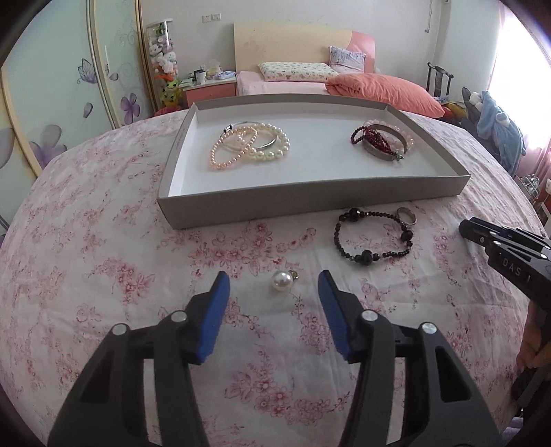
In terms of distance to the camera, between point (136, 316) and point (395, 78) the larger belongs to point (395, 78).
Point (126, 288) and point (419, 80) differ in depth, and the closer of them is point (126, 288).
Of point (195, 373) and point (330, 236), the one nearer the lens is point (195, 373).
From the viewpoint of this photo, point (155, 87) is 150 centimeters away.
